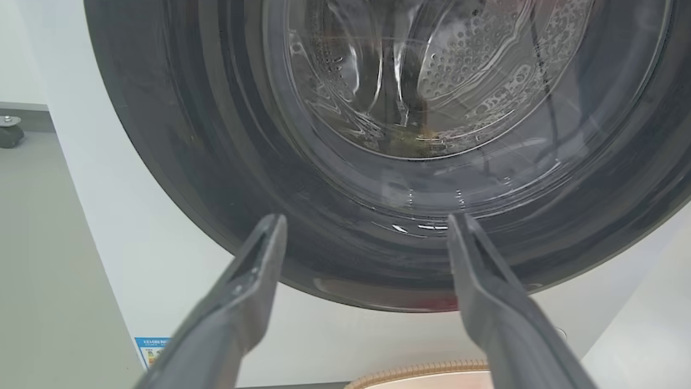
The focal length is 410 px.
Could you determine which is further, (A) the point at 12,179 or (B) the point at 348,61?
(A) the point at 12,179

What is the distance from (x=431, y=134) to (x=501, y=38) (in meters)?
0.10

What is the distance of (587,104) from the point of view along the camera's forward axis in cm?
35.0

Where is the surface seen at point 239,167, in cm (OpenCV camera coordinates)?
(-8.6, -2.2, 34.1)

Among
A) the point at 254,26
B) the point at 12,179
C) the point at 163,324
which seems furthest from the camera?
the point at 12,179

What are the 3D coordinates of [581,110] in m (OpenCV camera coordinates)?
(0.210, -0.075, 0.354)

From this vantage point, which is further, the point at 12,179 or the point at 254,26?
the point at 12,179

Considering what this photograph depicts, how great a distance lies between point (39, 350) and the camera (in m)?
0.54

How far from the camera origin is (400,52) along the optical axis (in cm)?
34.5

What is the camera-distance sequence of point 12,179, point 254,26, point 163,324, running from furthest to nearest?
point 12,179 > point 163,324 > point 254,26

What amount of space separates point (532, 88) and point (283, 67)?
0.722 ft

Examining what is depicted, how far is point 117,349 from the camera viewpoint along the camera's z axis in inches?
21.91

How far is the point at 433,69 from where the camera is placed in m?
0.36

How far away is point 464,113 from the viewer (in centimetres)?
38.0

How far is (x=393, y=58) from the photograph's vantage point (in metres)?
0.35

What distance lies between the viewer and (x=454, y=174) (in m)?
0.40

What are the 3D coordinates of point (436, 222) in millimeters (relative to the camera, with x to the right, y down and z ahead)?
(90, 27, 397)

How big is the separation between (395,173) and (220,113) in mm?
167

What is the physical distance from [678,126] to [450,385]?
13.24 inches

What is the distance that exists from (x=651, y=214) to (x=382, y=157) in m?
0.26

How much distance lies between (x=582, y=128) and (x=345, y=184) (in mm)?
221

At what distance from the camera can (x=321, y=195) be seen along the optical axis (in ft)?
1.23

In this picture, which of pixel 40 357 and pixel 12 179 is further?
pixel 12 179
